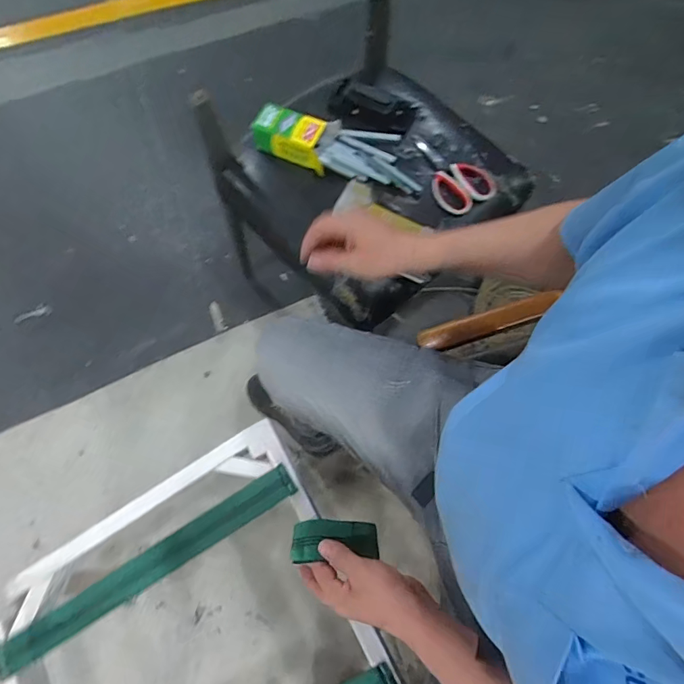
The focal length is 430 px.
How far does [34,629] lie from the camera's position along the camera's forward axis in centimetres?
58.5

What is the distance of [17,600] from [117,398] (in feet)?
1.94

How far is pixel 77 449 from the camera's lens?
1.10 metres

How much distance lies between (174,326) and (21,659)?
85.0 centimetres

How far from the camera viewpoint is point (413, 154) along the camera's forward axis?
0.80m

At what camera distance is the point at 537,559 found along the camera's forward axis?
28.5 cm

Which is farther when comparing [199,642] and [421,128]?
[199,642]

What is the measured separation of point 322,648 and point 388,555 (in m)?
0.24

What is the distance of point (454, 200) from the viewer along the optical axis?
29.93 inches

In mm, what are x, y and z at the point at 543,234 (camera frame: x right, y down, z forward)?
(221, -118, 469)

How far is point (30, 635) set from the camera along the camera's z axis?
22.85 inches

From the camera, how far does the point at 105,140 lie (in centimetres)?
145.3

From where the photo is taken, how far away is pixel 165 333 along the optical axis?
128.3 cm

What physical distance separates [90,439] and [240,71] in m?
1.33

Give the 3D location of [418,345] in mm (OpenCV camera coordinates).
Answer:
(110, 4, 612)

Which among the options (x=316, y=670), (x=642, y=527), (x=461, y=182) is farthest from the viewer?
(x=316, y=670)

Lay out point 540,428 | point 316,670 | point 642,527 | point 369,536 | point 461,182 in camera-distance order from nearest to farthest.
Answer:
1. point 642,527
2. point 540,428
3. point 369,536
4. point 461,182
5. point 316,670

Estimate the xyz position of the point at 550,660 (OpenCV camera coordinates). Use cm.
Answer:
(12.1, 18.4, 24.7)

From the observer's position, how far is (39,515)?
1.04 m

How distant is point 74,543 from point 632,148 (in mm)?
1800

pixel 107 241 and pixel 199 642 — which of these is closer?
pixel 199 642

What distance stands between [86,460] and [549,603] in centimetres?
115.5

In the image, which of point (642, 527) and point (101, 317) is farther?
point (101, 317)
